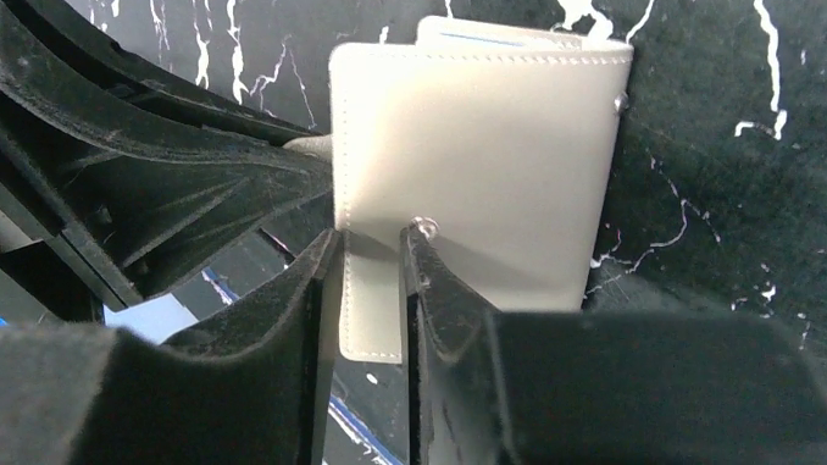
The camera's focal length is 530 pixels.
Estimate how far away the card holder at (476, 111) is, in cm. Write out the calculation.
True span ≈ 7.8 cm
Opposite edges: (334, 193), (605, 183)
Span in pixels = √((605 - 334)² + (193 - 183)²) = 271 px
Depth = focal length × true span / span in pixels = 530 × 7.8 / 271 = 15.3 cm
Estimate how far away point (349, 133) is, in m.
0.14
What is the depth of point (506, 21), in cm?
17.1
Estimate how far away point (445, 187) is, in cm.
14.8
